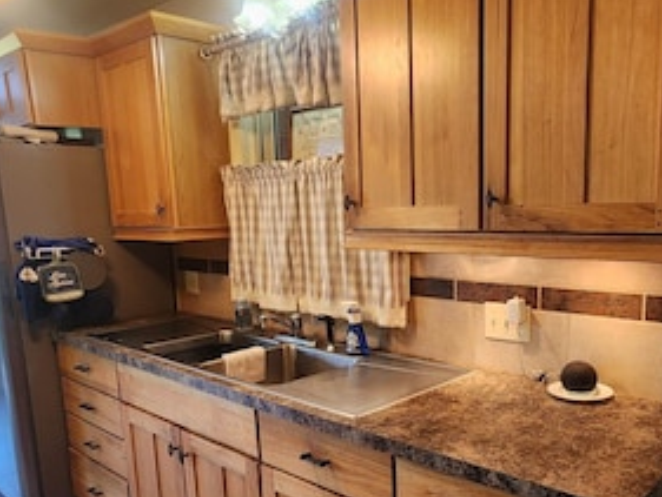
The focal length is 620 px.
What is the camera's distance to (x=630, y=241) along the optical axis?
1.24 meters

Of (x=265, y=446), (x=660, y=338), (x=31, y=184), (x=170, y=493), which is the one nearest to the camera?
(x=660, y=338)

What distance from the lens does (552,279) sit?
1705mm

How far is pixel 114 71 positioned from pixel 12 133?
0.49 metres

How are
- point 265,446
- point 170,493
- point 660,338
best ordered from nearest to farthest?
1. point 660,338
2. point 265,446
3. point 170,493

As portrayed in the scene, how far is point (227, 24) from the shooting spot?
9.17 feet

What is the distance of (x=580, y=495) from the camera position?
103 cm

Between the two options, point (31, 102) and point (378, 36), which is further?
point (31, 102)

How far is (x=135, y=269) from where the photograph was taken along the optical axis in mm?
3135

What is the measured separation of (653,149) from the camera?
1206mm

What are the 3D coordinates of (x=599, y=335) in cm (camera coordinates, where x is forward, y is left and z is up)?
(160, -73, -24)

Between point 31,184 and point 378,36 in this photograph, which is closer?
point 378,36

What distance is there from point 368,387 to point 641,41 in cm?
114

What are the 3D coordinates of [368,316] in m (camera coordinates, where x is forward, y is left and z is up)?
(2.16, -0.14, -0.25)

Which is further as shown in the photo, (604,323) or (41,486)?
(41,486)

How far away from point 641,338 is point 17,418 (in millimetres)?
2564

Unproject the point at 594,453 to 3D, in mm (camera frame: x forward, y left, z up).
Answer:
(1207, -553, -430)

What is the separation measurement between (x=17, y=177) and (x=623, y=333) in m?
2.43

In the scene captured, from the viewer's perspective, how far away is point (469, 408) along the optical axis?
5.04 feet

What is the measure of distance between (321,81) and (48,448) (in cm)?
205

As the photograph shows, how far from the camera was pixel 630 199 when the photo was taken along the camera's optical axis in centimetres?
124

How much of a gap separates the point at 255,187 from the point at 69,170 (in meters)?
0.91

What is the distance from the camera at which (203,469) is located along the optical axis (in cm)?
203
